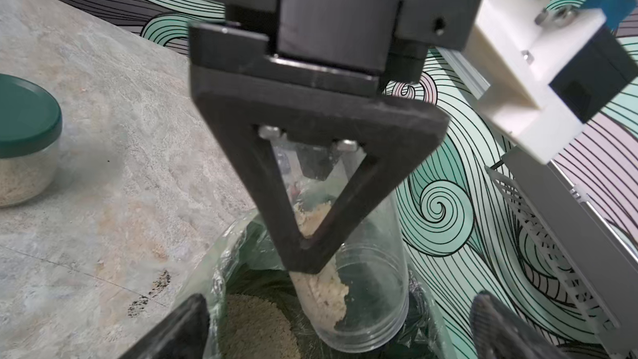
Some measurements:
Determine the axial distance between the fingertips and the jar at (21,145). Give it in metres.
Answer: 0.156 meters.
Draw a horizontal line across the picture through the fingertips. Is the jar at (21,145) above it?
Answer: Yes.
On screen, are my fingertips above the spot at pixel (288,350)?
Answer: Yes.
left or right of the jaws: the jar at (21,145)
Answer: Left.
